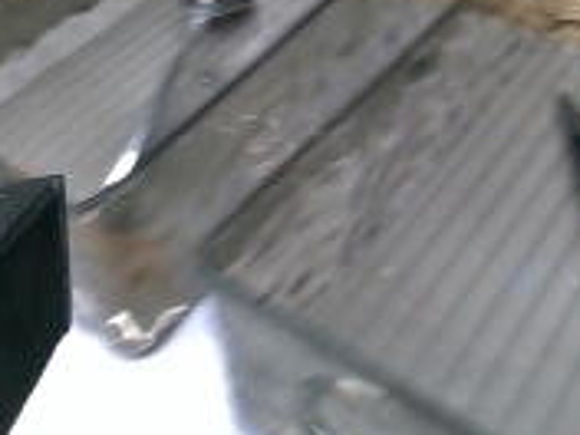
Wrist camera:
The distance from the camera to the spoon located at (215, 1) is 35.6 centimetres.
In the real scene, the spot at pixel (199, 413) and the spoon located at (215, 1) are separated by 21.6 centimetres, point to point.
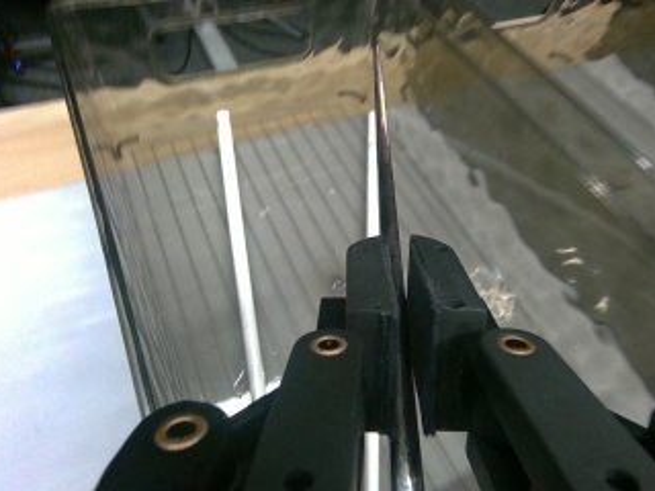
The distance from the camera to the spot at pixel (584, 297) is 19.9 centimetres.
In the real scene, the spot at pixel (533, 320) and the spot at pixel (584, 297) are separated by 2.7 centimetres, point to point.
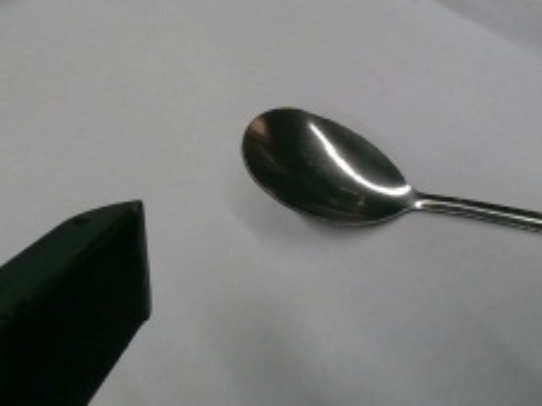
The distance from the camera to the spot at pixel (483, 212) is 13.7 centimetres.
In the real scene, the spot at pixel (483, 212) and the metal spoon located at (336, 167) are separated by 4.3 centimetres, point to point.
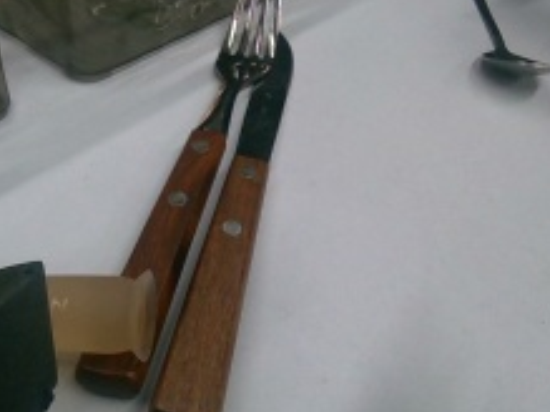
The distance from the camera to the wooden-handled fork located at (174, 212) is 16.6 centimetres.
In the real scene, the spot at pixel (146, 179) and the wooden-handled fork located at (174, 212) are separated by 2.8 centimetres, point to point.
